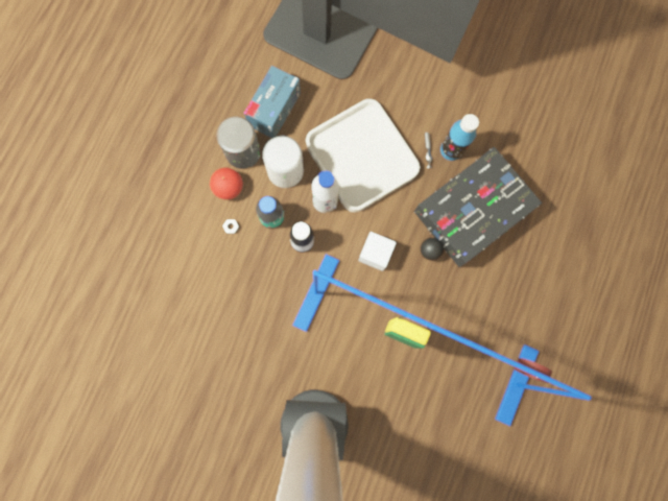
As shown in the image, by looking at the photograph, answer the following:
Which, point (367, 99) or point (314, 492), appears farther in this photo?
point (367, 99)

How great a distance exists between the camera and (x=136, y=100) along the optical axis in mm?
1199

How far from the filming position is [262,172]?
1.178m

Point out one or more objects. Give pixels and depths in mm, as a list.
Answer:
- box (477, 207): 1114 mm
- ball (431, 248): 1111 mm
- bottle (459, 138): 1085 mm

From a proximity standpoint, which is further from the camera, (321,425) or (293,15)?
(293,15)

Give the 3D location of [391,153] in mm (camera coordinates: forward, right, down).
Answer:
(1190, 124, -207)

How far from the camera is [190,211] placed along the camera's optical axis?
3.803 feet

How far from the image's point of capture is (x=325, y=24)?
1.147m

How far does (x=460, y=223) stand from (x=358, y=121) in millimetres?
316

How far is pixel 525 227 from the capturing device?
1173mm

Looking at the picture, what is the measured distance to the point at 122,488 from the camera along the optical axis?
1.061 meters

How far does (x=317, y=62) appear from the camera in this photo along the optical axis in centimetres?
121.5

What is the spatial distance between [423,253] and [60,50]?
2.962ft

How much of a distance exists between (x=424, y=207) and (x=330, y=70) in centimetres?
37.5

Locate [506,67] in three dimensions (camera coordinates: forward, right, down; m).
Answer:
(1.236, 0.385, -0.408)

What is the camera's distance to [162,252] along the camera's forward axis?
1.143 meters

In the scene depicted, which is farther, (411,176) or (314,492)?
(411,176)

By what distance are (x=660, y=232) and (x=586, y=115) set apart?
29.7 cm
